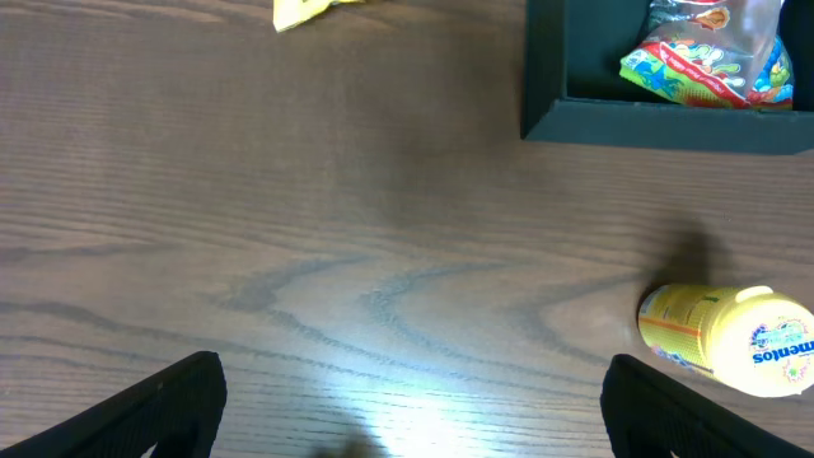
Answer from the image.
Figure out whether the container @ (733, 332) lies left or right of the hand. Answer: Easy: right.
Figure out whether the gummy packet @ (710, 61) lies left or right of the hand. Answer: Easy: right.
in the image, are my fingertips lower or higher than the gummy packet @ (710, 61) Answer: In the image, the fingertips appear lower than the gummy packet @ (710, 61).
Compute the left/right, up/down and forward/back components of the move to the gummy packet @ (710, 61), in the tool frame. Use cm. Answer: Go 19.7 cm to the right, 5.3 cm up and 21.9 cm forward.
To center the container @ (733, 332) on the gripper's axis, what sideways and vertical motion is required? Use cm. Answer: In the gripper frame, pointing the fingers straight at the container @ (733, 332) calls for a shift of 16.9 cm to the right and 7.0 cm down.
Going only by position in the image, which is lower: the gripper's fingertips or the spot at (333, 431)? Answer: In the image, the spot at (333, 431) appears lower than the gripper's fingertips.
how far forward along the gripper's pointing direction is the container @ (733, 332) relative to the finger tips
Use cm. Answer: 9.8 cm more.
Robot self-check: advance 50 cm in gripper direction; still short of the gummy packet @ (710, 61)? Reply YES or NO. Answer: NO
